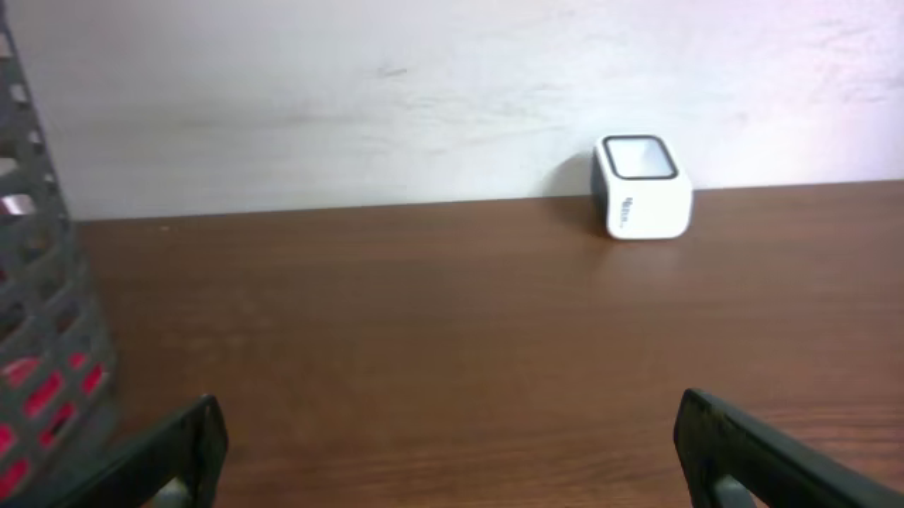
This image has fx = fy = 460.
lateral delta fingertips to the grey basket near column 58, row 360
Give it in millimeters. 221 to the left
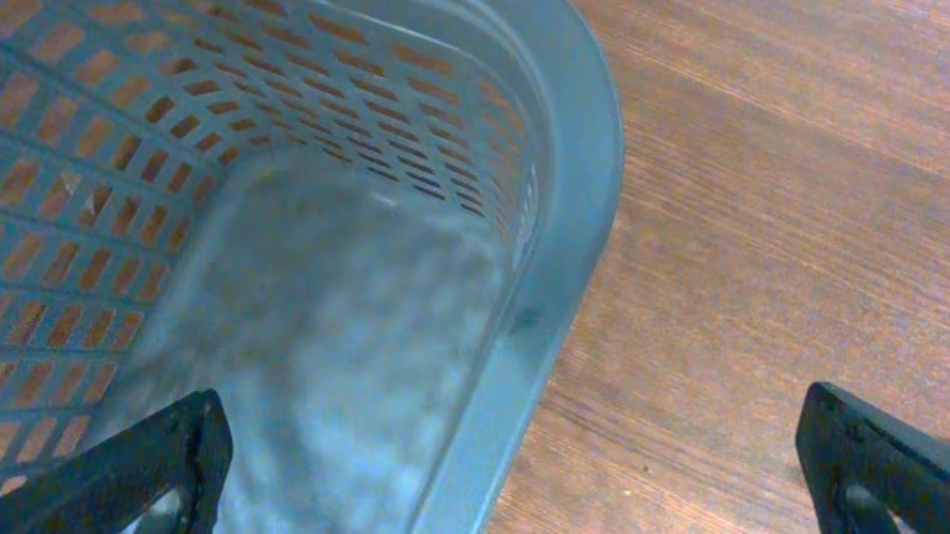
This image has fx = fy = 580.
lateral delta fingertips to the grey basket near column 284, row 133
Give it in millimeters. 163 to the left
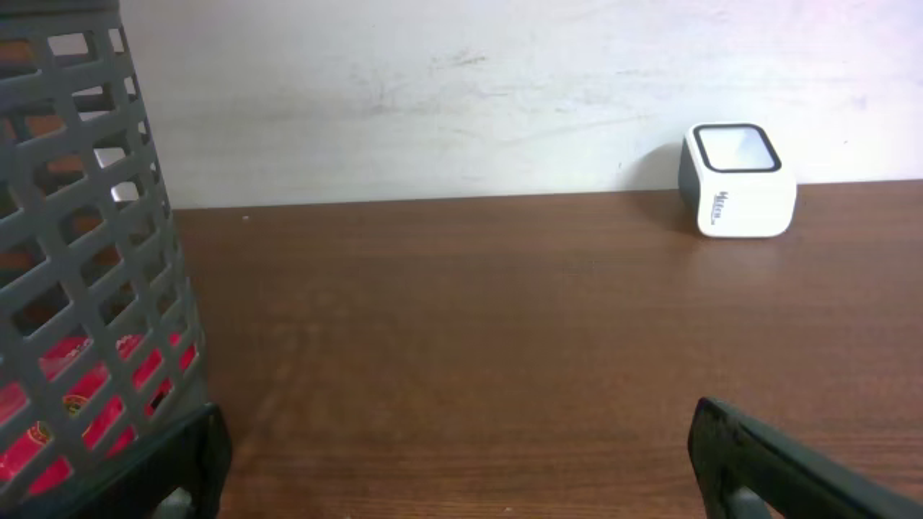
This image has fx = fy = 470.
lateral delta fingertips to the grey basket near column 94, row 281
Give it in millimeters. 176 to the left
